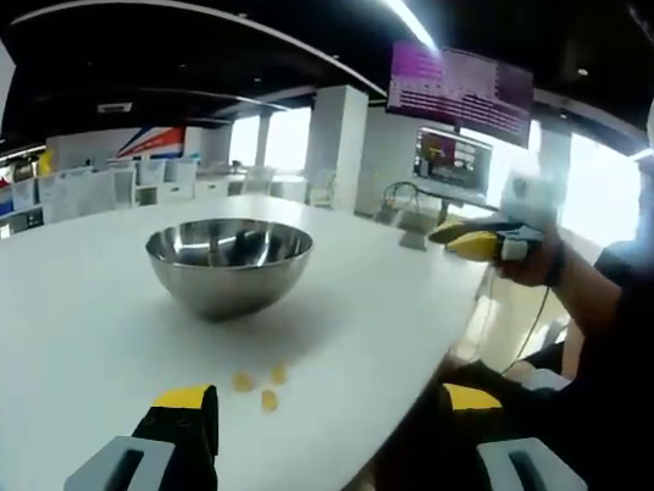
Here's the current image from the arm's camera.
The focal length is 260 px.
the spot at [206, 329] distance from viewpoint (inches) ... 9.8
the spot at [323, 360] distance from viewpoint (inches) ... 9.1
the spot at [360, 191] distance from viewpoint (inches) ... 199.3
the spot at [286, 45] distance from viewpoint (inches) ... 108.9
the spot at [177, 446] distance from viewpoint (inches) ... 2.0
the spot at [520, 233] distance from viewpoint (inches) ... 8.8
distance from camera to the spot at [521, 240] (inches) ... 8.5
